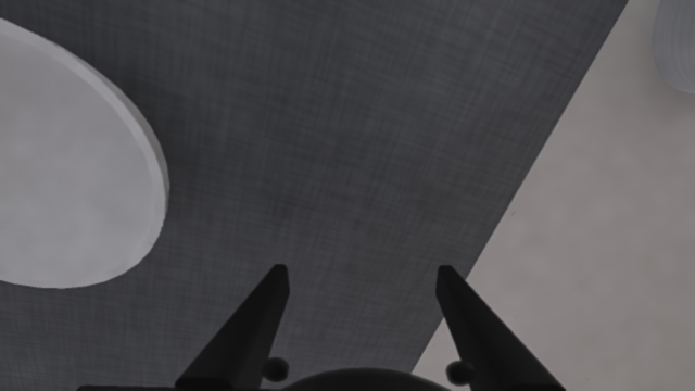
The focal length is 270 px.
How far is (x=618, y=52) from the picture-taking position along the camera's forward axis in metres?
0.107

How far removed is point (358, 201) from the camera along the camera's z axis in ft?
0.399

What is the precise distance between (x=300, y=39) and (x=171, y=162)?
6.8cm

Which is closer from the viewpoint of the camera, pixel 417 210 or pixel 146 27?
pixel 146 27

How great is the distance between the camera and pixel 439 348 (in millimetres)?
166

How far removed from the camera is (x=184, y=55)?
94 mm

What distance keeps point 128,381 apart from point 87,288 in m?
0.067

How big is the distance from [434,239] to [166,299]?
0.134m

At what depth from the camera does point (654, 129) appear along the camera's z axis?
0.397 ft

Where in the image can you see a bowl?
(72, 169)

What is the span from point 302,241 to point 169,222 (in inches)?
2.25

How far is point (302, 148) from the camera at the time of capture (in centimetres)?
11.0

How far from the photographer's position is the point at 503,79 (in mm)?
106

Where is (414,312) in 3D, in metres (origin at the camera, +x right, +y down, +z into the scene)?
(0.037, 0.065, 0.151)

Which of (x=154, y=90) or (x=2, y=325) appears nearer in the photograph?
(x=154, y=90)

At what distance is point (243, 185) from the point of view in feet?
0.374

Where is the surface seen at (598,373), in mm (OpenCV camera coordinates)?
(175, 124, 191)

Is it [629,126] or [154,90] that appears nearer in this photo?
[154,90]
